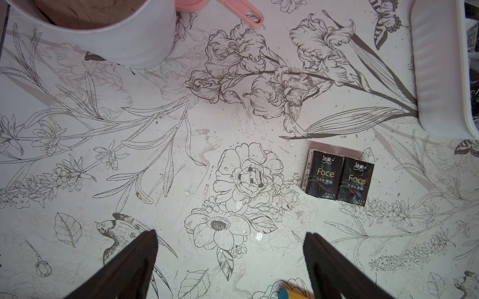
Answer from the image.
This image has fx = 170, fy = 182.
| the round white plant pot at x=116, y=39 side relative to gripper (left/right) | Left |
| the round white plant pot at x=116, y=39 distance along gripper axis | 9.9 centimetres |
| the pink scoop at x=243, y=12 fingertip range | 27.6 centimetres |
| the round white plant pot at x=116, y=39 up/down from approach axis (gripper frame) | Up by 10.0 centimetres |
